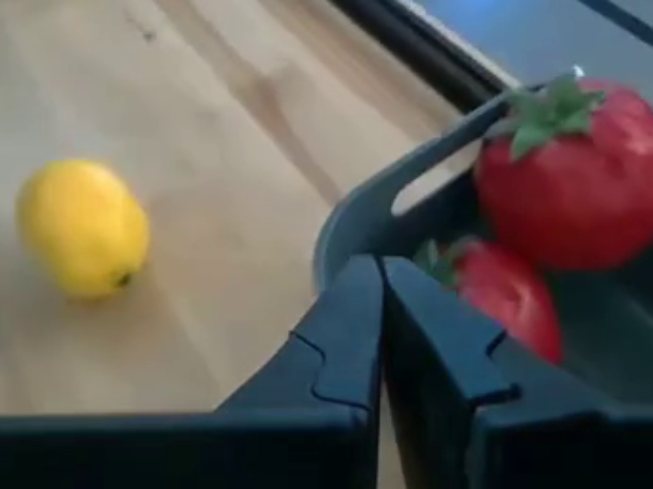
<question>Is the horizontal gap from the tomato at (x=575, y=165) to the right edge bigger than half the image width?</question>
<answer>No.</answer>
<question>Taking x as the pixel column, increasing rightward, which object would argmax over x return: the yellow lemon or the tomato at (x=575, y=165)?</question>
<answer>The tomato.</answer>
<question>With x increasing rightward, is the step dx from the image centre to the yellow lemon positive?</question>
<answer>No.</answer>
